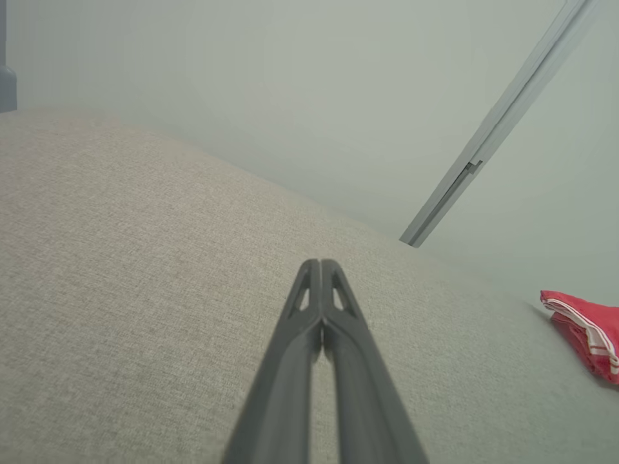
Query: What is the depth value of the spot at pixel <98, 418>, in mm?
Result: It's about 153 mm away.
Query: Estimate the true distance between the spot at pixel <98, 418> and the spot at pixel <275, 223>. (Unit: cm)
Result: Approximately 22.9 cm.
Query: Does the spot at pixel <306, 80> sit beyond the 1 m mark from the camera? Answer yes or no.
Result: no
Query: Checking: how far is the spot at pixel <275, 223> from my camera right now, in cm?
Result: Depth: 35.0 cm.
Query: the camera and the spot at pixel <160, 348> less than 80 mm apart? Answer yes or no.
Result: no
